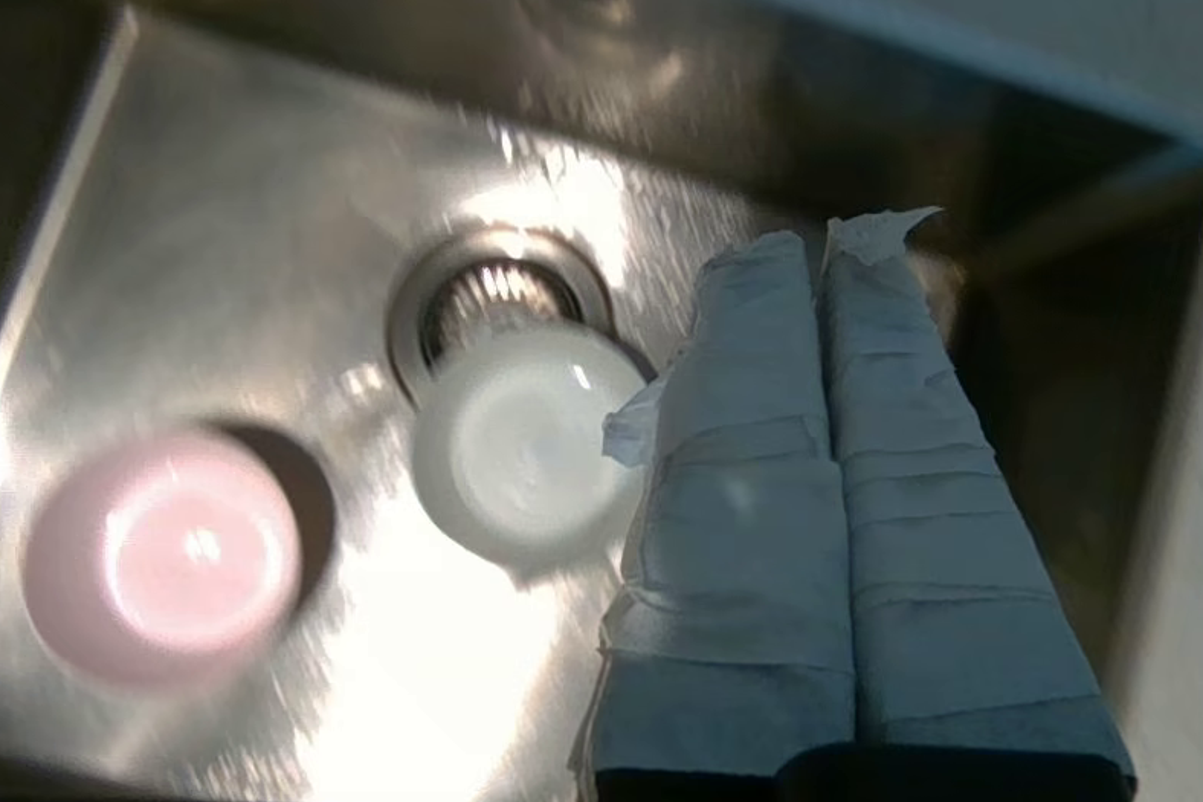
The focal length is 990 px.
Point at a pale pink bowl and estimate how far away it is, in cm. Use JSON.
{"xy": [164, 556], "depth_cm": 49.3}
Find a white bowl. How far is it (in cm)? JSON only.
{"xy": [519, 445], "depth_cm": 51.2}
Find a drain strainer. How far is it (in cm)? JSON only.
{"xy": [495, 295], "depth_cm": 52.1}
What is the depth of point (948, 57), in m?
0.34
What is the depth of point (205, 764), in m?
0.49
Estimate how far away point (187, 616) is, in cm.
49.2
